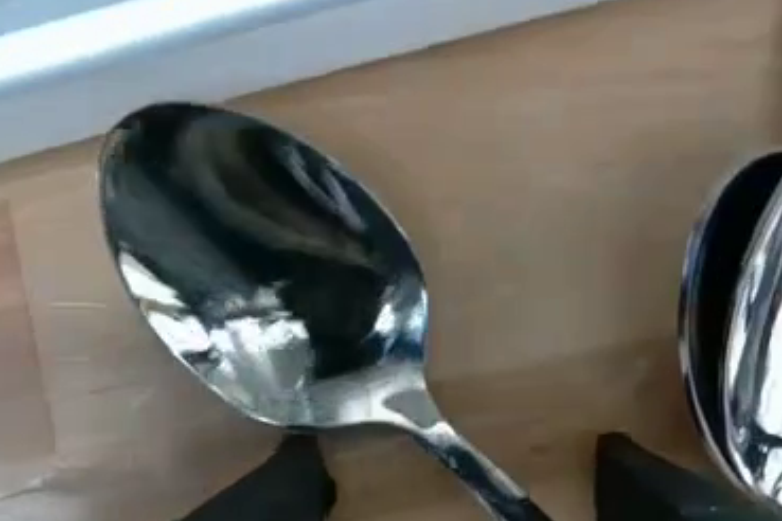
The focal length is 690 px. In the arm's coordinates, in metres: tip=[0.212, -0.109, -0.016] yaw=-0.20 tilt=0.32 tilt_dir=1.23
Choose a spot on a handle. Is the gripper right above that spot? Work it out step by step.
Handle: at (518, 513)
Spot straight below the gripper: (462, 466)
Gap right in the image ≈ 0.006 m
Gap up in the image ≈ -0.004 m
Image right, in the arm's axes = (cos(yaw), sin(yaw)) = (cos(-0.20), sin(-0.20)) = (0.980, -0.199)
Image up, in the arm's axes = (-sin(yaw), cos(yaw)) = (0.199, 0.980)
Move = gap right × image right + gap up × image up = 0.006 × (0.980, -0.199) + (-0.004) × (0.199, 0.980) = (0.005, -0.005) m
New position = tip + move = (0.212, -0.109) + (0.005, -0.005) = (0.217, -0.114) m
Distance to move = √(0.005² + (-0.005)²) = 0.007 m
Lined up (within 0.02 m)? 0.007 < 0.02, so yes
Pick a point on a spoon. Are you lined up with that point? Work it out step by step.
Spoon: at (270, 270)
Spot straight below the gripper: (462, 466)
Gap right in the image ≈ -0.028 m
Gap up in the image ≈ 0.030 m
Image right, in the arm's axes = (cos(yaw), sin(yaw)) = (cos(-0.20), sin(-0.20)) = (0.980, -0.199)
Image up, in the arm's axes = (-sin(yaw), cos(yaw)) = (0.199, 0.980)
Move = gap right × image right + gap up × image up = -0.028 × (0.980, -0.199) + 0.030 × (0.199, 0.980) = (-0.021, 0.035) m
New position = tip + move = (0.212, -0.109) + (-0.021, 0.035) = (0.191, -0.074) m
Distance to move = √((-0.021)² + 0.035²) = 0.041 m
Lined up (within 0.02 m)? 0.041 ≥ 0.02, so no
